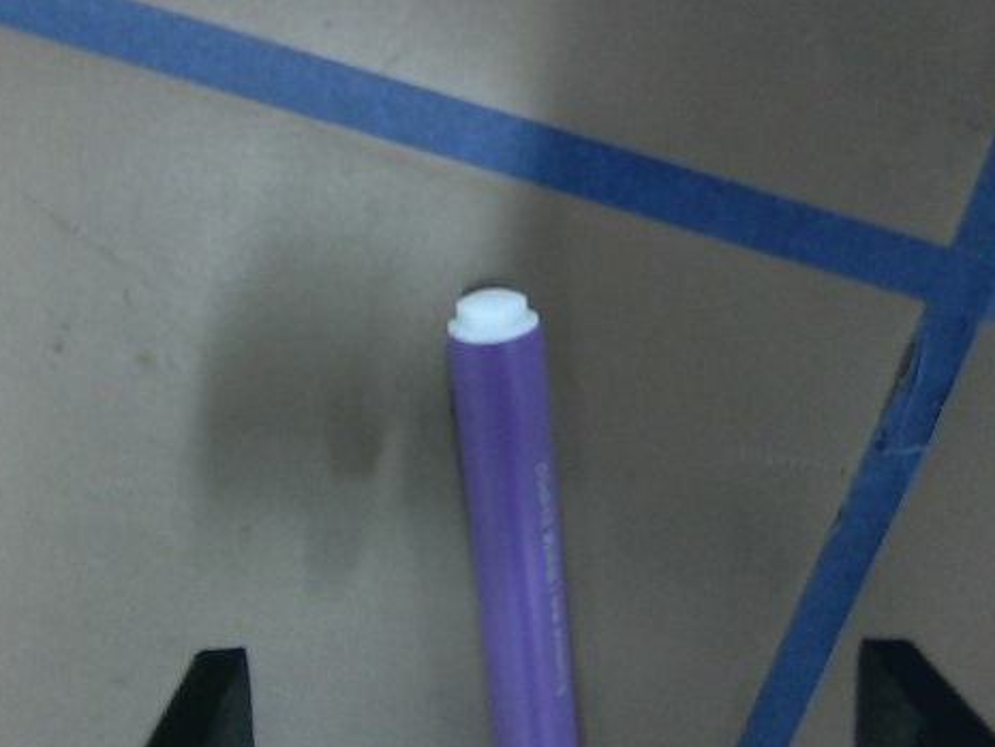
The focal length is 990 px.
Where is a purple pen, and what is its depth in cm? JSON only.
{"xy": [495, 328], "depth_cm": 16.5}
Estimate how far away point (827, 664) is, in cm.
19.1
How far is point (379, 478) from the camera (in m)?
0.181
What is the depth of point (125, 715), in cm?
19.4
